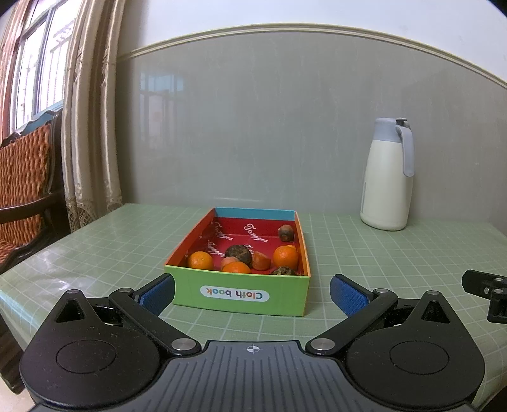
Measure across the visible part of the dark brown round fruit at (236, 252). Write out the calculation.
Real size ≈ 4.1 cm
Edge pixels: (227, 248), (251, 258)
Size in pixels = √((251 - 227)² + (258 - 248)²) = 26 px
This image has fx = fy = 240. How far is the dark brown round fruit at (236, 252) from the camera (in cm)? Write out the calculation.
Distance = focal length × real size / size in pixels = 240 × 4.1 / 26 = 37.8 cm
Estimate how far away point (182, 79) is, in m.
0.621
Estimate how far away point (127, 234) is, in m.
0.477
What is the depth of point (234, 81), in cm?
59.9
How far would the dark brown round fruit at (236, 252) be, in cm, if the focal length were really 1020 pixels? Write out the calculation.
Distance = focal length × real size / size in pixels = 1020 × 4.1 / 26 = 160.8 cm
